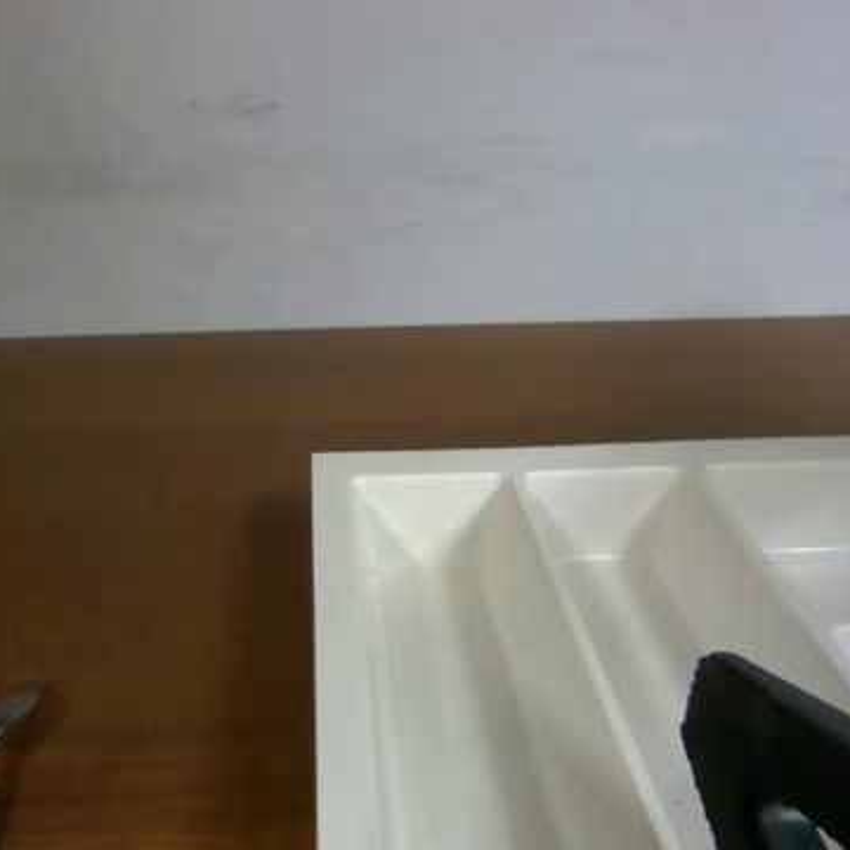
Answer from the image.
The forward distance from the fingertips along the approach axis to the spoon @ (1, 716) is 14.2 cm.
To center on the spoon @ (1, 716), the arm must translate left.
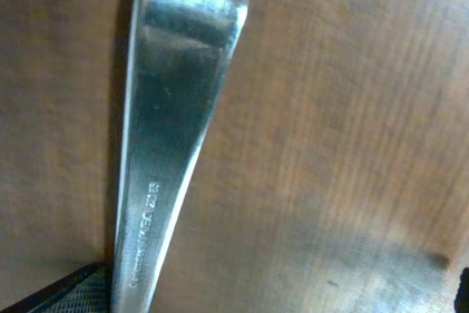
To center on the thin metal utensil, the arm must translate left.
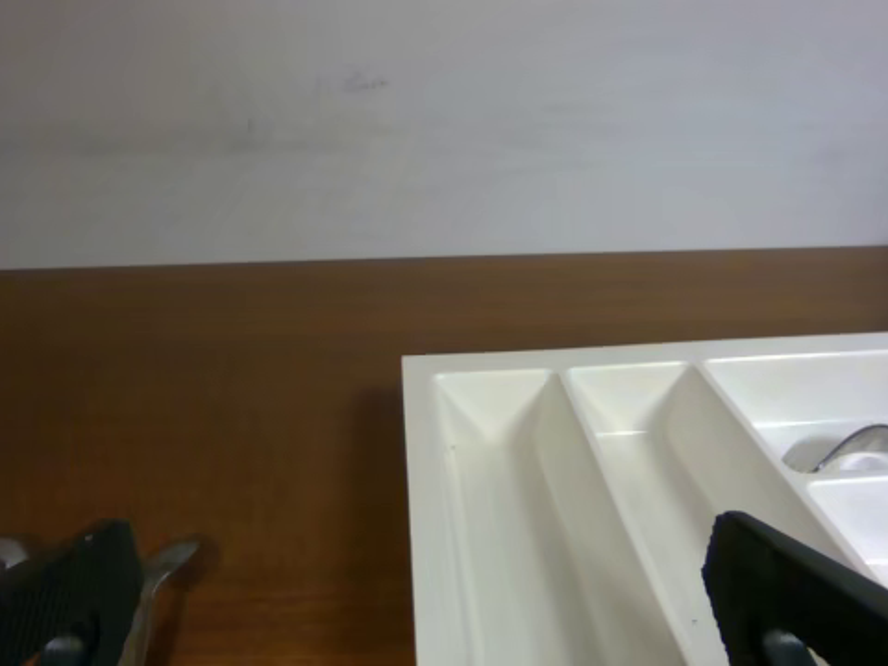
To center on the thin metal utensil @ (879, 437), the arm must translate right.
